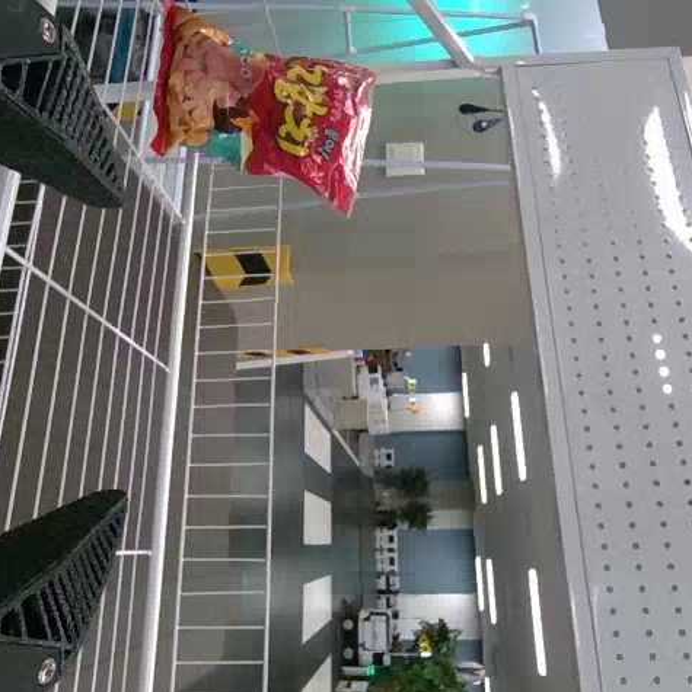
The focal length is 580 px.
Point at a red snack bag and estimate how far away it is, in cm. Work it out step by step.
Position in the image: (311, 102)
Endpoints: (253, 120), (364, 142)
Size in the image = sqrt((364 - 253)**2 + (142 - 120)**2) = 113 px
Actual size ~ 11.3 cm
Depth = focal length * actual size / size in the image = 580 * 11.3 / 113 = 58.0 cm
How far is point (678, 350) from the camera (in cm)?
51.0
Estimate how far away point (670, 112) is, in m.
0.590
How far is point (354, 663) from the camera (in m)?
8.362
